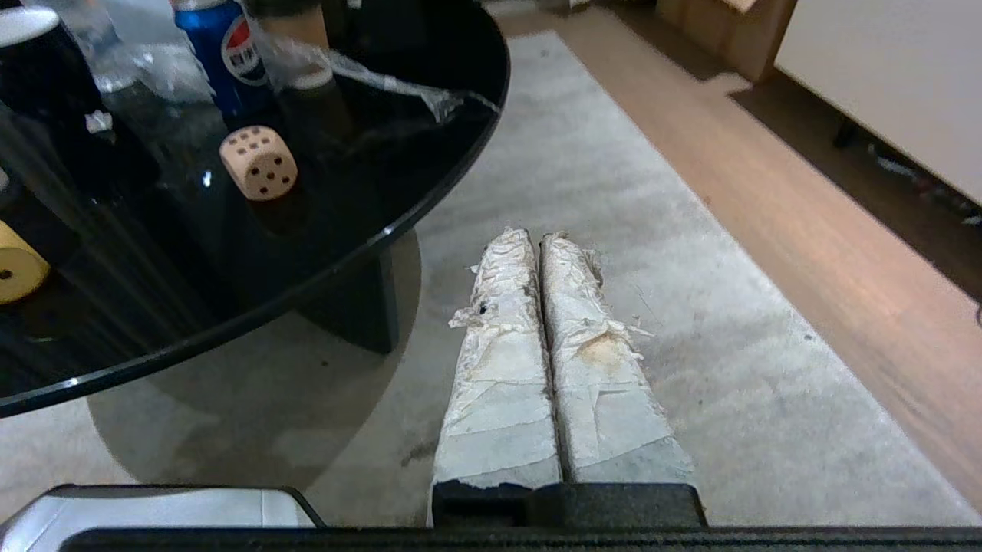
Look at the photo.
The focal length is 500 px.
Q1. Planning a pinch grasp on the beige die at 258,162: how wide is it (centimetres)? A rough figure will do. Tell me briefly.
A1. In reality, the beige die at 258,162 is 5 cm wide.

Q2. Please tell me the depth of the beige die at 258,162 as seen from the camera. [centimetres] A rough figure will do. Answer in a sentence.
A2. From the look of it, the beige die at 258,162 is 43 cm from the camera.

